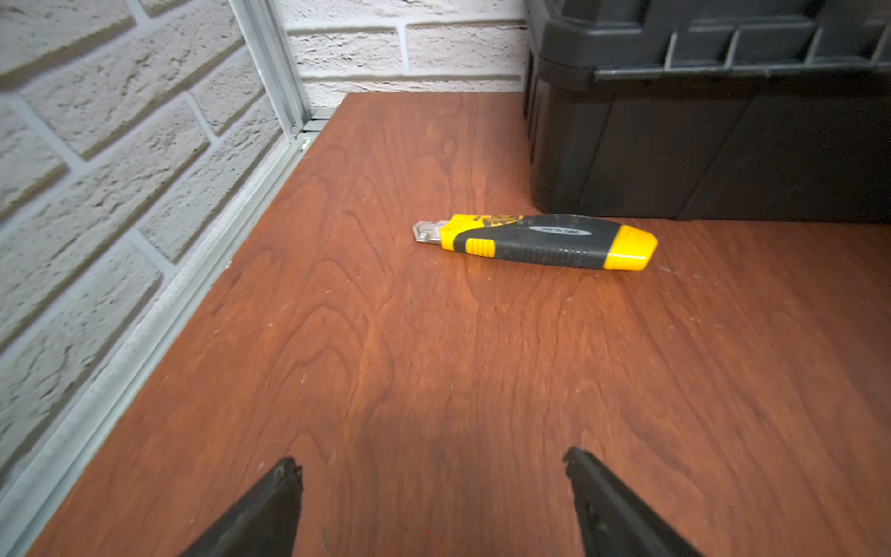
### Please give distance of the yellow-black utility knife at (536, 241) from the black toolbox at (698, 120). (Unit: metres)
Approx. 0.10 m.

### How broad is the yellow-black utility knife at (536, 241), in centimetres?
Approx. 3 cm.

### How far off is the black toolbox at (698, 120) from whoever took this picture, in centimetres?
Approx. 17 cm.

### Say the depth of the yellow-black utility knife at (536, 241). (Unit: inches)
Approx. 8 in.

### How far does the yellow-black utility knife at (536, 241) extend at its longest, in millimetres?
Approx. 133 mm.

